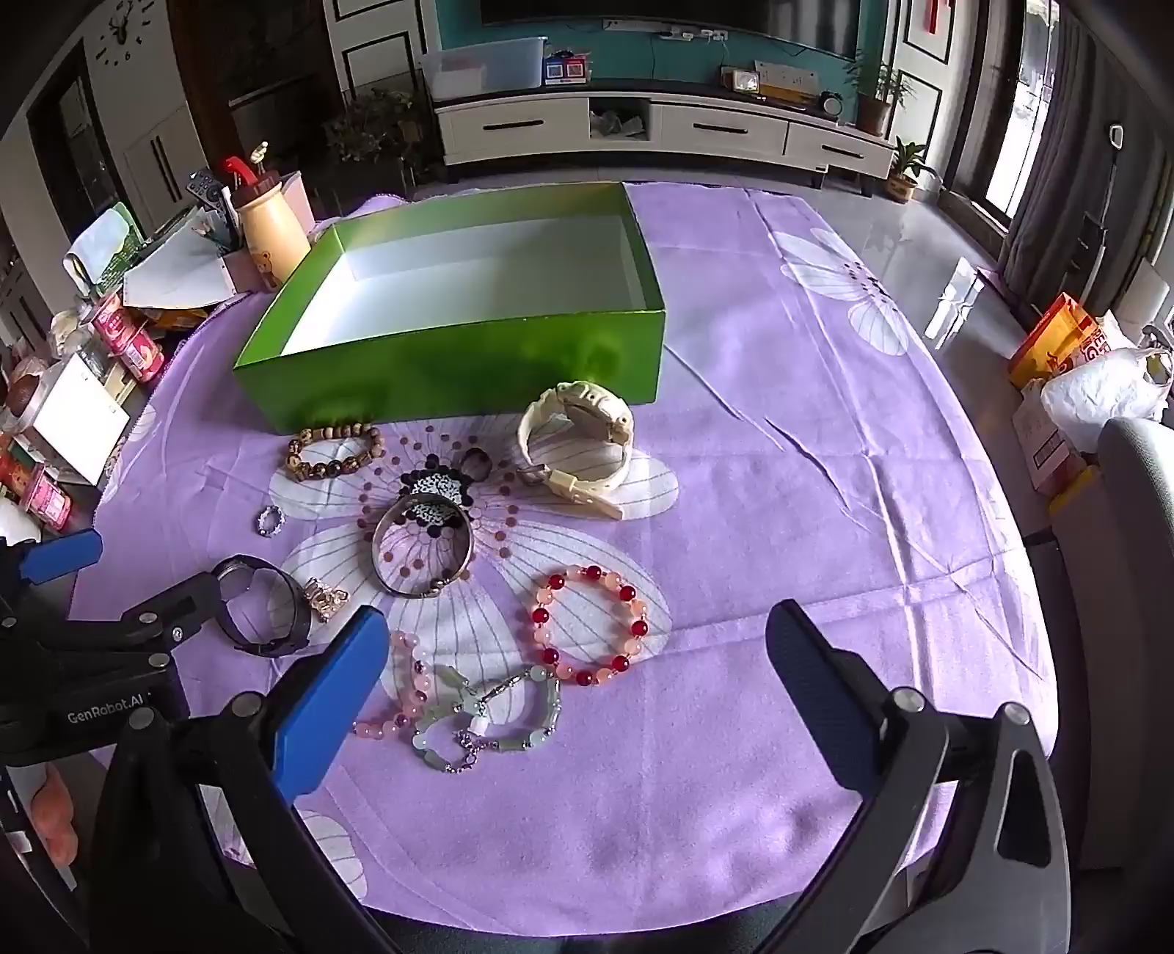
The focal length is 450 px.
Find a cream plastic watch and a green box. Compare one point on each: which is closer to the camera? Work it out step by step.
Cream plastic watch: pixel (588, 405), depth ~ 23.7 cm
Green box: pixel (458, 306), depth ~ 35.0 cm
Comparison: 23.7 < 35.0
Answer: cream plastic watch
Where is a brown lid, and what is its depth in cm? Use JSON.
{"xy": [246, 194], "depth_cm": 30.7}
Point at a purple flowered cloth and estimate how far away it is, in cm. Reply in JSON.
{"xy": [813, 461], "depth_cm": 25.7}
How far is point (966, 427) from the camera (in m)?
0.266
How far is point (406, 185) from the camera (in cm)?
141.2
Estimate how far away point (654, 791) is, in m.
0.165
